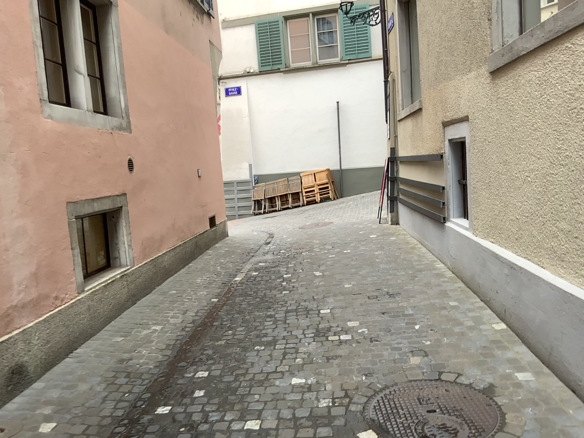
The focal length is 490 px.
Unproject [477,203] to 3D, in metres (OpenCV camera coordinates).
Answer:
(1.70, -0.15, 4.36)

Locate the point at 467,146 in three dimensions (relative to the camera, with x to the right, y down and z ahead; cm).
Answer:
(170, -69, 457)

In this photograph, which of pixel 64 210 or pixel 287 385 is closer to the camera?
pixel 287 385

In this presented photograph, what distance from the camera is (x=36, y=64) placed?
364 cm

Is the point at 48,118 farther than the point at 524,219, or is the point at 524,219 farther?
the point at 48,118

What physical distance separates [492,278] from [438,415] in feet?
5.47

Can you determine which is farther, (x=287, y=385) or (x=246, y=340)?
(x=246, y=340)

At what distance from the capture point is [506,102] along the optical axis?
356 centimetres

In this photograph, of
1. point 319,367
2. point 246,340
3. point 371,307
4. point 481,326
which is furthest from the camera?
point 371,307

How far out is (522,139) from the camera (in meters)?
3.31

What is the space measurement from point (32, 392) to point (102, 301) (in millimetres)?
1297

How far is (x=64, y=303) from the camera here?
12.6 ft

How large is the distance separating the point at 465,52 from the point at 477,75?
38 centimetres

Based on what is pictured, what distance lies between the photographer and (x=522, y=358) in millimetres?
3139

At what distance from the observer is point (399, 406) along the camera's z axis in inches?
109

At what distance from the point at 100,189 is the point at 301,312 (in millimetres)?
2200

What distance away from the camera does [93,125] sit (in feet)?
14.9

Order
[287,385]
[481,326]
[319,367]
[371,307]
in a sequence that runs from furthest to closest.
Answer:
[371,307] > [481,326] > [319,367] > [287,385]

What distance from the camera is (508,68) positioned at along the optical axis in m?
3.48

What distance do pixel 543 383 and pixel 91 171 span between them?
152 inches

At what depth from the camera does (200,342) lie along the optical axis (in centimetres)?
410

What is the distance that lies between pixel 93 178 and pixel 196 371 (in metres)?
2.04

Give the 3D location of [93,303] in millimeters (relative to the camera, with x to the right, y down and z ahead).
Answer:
(-1719, 748, 4316)
